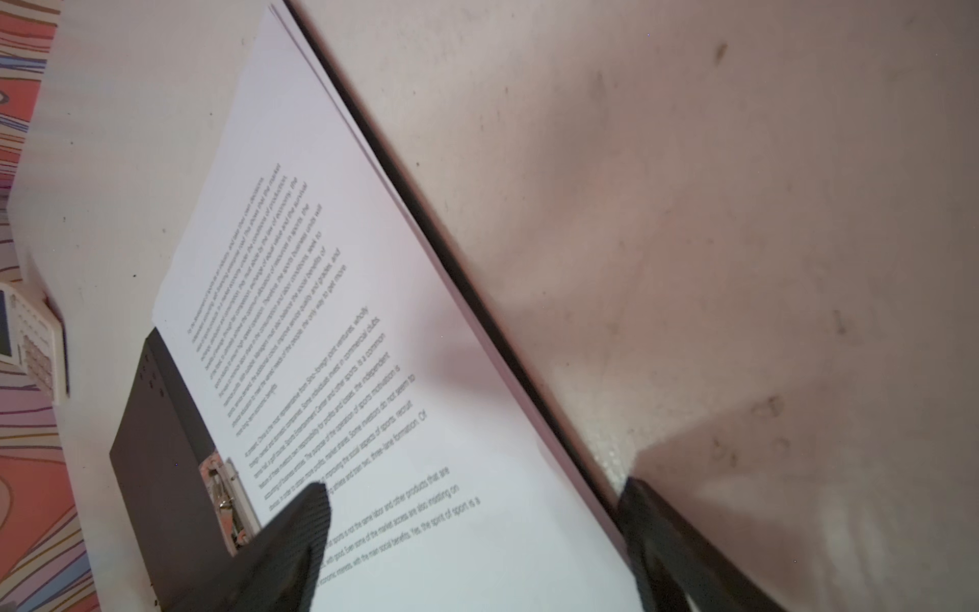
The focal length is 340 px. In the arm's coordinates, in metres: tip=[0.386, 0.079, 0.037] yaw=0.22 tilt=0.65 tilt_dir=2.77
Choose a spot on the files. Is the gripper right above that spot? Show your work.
Files: pixel (344, 265)
Where the gripper would land: (507, 457)
Error right in the image ≈ -0.076 m
Error up in the image ≈ 0.059 m
Image right, in the arm's axes = (cos(yaw), sin(yaw)) = (cos(0.22), sin(0.22)) = (0.976, 0.218)
Image up, in the arm's axes = (-sin(yaw), cos(yaw)) = (-0.218, 0.976)
Move = error right * image right + error up * image up = -0.076 * (0.976, 0.218) + 0.059 * (-0.218, 0.976) = (-0.087, 0.041) m
Target = tip + move = (0.386, 0.079) + (-0.087, 0.041) = (0.299, 0.120) m
Distance to move = sqrt((-0.087)^2 + 0.041^2) = 0.096 m
Lined up (within 0.02 m)? 0.096 >= 0.02, so no
